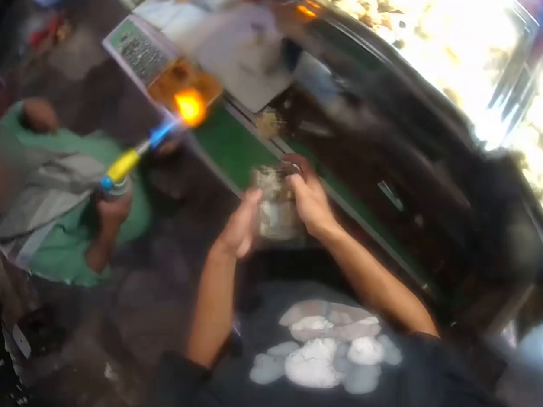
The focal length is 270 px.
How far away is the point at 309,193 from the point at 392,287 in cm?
20.8

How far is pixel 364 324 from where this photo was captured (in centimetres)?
32.1

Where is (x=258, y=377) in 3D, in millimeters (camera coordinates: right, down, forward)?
(-19, 193, 248)

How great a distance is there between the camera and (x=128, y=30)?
0.69 meters

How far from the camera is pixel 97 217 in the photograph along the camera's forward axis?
57.0cm

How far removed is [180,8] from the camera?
67.2 cm

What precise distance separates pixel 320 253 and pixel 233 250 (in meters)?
0.21

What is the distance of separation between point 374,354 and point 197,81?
0.68 metres

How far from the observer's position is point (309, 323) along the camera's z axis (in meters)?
0.37

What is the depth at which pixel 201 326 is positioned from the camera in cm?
41.5

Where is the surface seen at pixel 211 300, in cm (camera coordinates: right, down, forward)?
(-10.6, 16.9, 43.2)

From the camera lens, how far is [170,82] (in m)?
0.66

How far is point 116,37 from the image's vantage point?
690 mm

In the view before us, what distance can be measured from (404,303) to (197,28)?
864 millimetres

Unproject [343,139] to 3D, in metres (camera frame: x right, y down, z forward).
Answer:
(0.162, -0.146, 0.578)

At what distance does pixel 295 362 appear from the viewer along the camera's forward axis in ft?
0.90
